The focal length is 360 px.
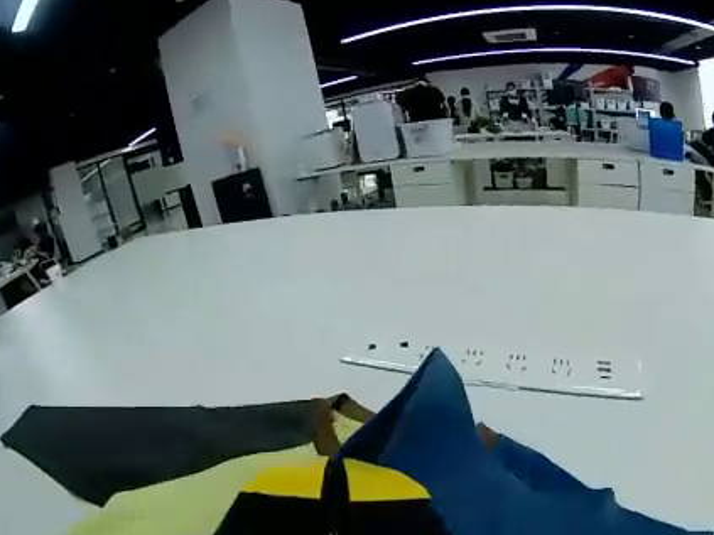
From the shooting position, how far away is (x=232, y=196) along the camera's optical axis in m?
2.529

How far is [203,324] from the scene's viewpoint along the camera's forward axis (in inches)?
19.22

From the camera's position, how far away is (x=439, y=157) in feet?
6.638

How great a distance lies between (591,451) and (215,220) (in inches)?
122.35

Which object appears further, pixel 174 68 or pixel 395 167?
pixel 174 68

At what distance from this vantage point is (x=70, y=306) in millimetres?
733

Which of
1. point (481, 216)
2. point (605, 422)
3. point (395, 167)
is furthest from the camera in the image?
point (395, 167)

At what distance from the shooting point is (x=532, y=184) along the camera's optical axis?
400.7cm

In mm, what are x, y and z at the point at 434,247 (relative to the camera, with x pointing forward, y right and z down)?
(614, 136, -36)

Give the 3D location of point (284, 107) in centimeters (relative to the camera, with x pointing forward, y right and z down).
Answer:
(262.6, -56.1, -130.2)

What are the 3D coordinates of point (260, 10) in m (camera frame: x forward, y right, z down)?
(2.313, -0.738, -2.150)

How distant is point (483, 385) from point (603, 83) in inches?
269.67

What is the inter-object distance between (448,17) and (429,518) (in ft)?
16.730

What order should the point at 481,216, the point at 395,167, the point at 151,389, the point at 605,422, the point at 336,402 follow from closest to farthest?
the point at 605,422 < the point at 336,402 < the point at 151,389 < the point at 481,216 < the point at 395,167

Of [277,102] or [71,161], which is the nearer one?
[277,102]

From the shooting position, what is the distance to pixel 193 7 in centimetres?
217.4

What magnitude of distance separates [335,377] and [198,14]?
3.155m

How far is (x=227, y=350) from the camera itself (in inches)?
16.14

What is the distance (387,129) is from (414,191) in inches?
17.14

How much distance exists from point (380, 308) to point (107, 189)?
6.057 m

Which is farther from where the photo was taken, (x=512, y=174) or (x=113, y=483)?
(x=512, y=174)

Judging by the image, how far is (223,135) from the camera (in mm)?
2555

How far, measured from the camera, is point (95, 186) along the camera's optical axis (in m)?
4.543
